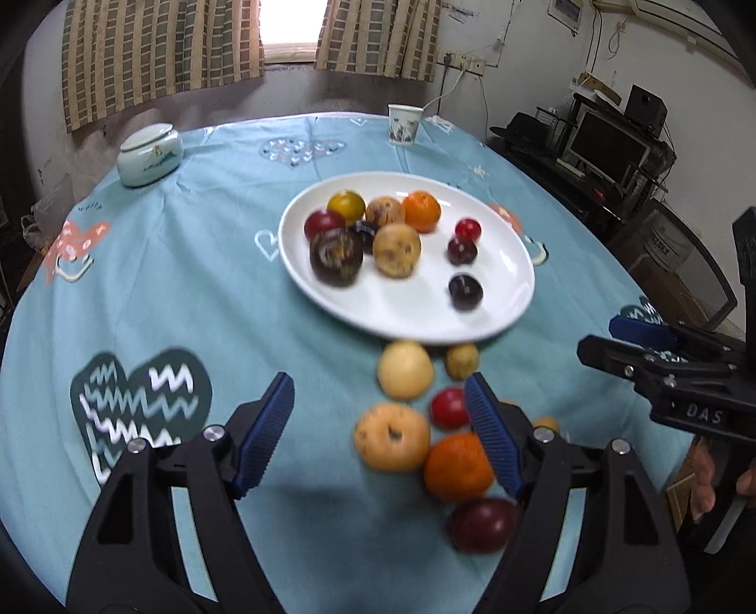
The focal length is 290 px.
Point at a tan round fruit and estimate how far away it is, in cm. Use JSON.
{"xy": [397, 249], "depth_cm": 24.4}
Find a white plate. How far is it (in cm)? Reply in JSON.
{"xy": [416, 321], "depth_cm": 23.6}
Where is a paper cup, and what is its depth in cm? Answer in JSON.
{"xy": [405, 124], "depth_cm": 50.2}
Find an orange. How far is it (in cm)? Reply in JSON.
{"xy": [422, 210], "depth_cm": 29.8}
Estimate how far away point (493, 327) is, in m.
0.207
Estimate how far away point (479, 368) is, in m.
0.221
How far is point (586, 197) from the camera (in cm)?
84.0
